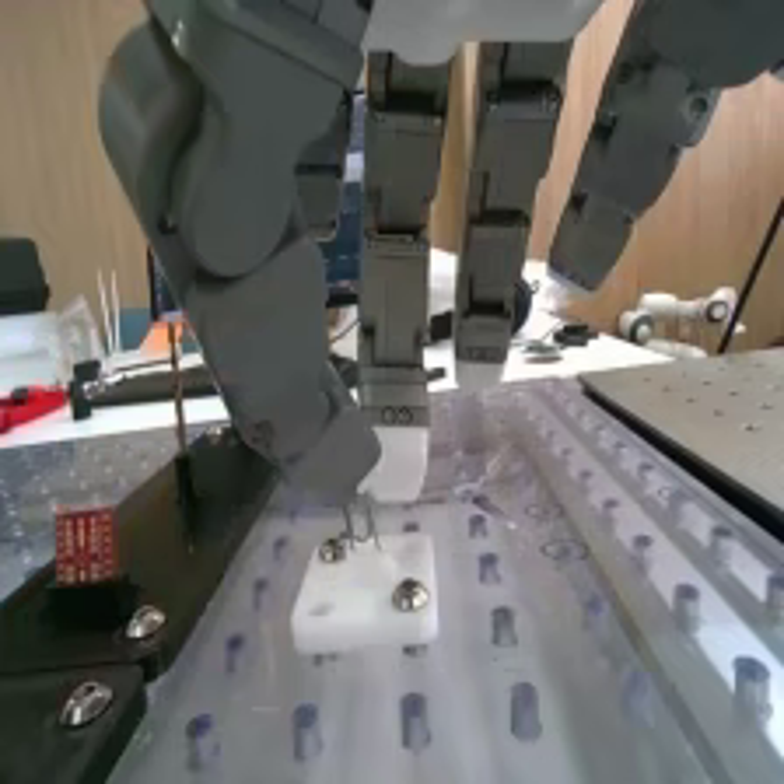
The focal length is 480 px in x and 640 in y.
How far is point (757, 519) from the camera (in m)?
0.175
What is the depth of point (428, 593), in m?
0.132
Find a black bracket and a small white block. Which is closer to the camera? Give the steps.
Black bracket: pixel (194, 544), depth ≈ 17.6 cm
Small white block: pixel (365, 603), depth ≈ 13.2 cm
Compare the depths: 13.2 < 17.6
Closer: small white block
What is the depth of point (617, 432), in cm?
24.1
